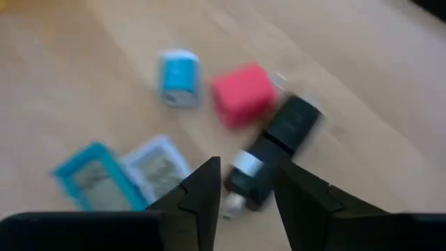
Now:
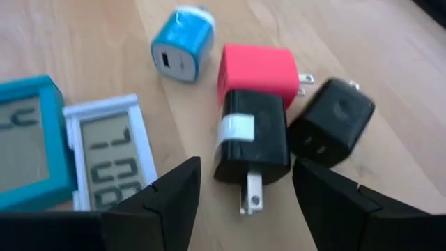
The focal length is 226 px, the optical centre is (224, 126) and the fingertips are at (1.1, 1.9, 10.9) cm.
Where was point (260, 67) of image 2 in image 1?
[244, 89]
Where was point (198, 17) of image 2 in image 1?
[185, 59]
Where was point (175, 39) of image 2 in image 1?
[176, 84]
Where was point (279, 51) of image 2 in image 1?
[251, 70]
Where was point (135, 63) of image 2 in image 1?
[147, 103]
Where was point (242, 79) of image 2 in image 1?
[235, 103]
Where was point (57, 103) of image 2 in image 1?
[112, 158]
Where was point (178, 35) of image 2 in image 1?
[177, 80]
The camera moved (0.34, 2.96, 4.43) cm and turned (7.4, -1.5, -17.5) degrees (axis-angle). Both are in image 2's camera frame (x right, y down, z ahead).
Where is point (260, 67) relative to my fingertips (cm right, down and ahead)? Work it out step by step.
In image 1: (244, 89)
Lens distortion: small
Corrected for the turn = (244, 89) rotated by (-7.4, 1.5, 17.5) degrees = (255, 127)
Disparity in y = 127 − 67 = 60 px
Pixels from centre = 127 − 126 = 1 px
Depth = (focal length × move down − pixels from centre × move ahead) ÷ disparity = (226 × 2.96 − 1 × 4.43) ÷ 60 = (668.96 − 4.43) ÷ 60 = 664.53 ÷ 60 = 11.1 cm
Right of the camera = (x − centre x) × depth ÷ focal length = (260 − 224) × 11.1 ÷ 226 = 1.8 cm
Down from the camera = (y − centre y) × depth ÷ focal length = (67 − 126) × 11.1 ÷ 226 = -2.9 cm
Offset = (right, down, depth) − fingertips = (1.8, -2.9, 11.1) − (1.1, 1.9, 10.9) = (0.7, -4.8, 0.2) cm
If I closed now, would that point be between the fingertips? no
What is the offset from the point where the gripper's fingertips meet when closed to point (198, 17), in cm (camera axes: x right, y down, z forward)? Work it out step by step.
In image 1: (185, 59)
Lens distortion: small
Corrected for the turn = (185, 59) rotated by (-7.4, 1.5, 17.5) degrees = (209, 82)
Disparity in y = 82 − 17 = 65 px
Pixels from centre = 82 − 126 = -44 px
Depth = (focal length × move down − pixels from centre × move ahead) ÷ disparity = (226 × 2.96 − (-44) × 4.43) ÷ 65 = (668.96 − (-194.92)) ÷ 65 = 863.88 ÷ 65 = 13.3 cm
Right of the camera = (x − centre x) × depth ÷ focal length = (198 − 224) × 13.3 ÷ 226 = -1.5 cm
Down from the camera = (y − centre y) × depth ÷ focal length = (17 − 126) × 13.3 ÷ 226 = -6.4 cm
Offset = (right, down, depth) − fingertips = (-1.5, -6.4, 13.3) − (1.1, 1.9, 10.9) = (-2.6, -8.3, 2.4) cm
If I closed now, would that point be between the fingertips? no
